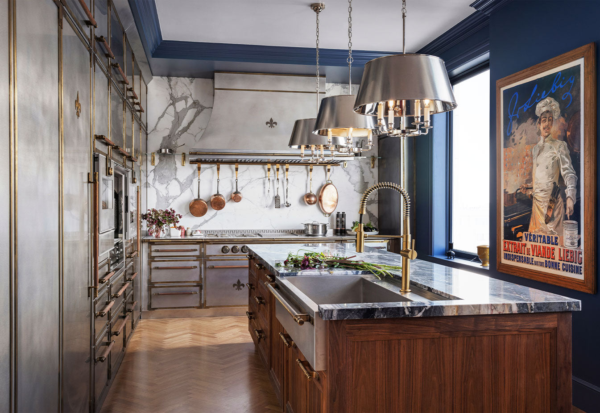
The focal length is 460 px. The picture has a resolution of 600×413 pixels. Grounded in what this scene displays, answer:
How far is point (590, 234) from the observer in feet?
8.70

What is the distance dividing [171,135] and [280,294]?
3.68 m

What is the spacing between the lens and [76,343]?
2.10 meters

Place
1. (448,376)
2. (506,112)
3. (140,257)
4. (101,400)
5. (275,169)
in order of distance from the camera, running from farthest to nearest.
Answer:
(275,169) > (140,257) > (506,112) > (101,400) > (448,376)

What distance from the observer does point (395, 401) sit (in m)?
1.57

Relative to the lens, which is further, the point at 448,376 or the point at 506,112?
the point at 506,112

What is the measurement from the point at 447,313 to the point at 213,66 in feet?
13.6

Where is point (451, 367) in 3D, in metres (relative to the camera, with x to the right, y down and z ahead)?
(0.53, 0.56, 1.61)

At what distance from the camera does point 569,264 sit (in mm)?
2814

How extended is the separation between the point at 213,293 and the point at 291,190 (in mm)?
1615

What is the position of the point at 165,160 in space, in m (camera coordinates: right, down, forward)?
(-1.58, -0.54, 5.40)

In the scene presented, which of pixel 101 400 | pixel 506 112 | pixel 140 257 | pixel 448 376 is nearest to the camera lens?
pixel 448 376

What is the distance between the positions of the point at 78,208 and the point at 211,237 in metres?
2.89

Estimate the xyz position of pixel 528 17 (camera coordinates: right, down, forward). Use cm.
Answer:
(160, -132, 321)

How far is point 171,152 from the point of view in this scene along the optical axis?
209 inches

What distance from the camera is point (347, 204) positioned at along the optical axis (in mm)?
5902

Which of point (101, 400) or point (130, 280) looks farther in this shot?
point (130, 280)

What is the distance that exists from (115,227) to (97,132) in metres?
0.87

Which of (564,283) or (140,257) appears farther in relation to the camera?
(140,257)

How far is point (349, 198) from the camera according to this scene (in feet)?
19.4

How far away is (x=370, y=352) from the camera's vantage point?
156 centimetres

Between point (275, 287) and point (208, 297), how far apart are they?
2627mm

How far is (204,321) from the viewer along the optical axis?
4.75m
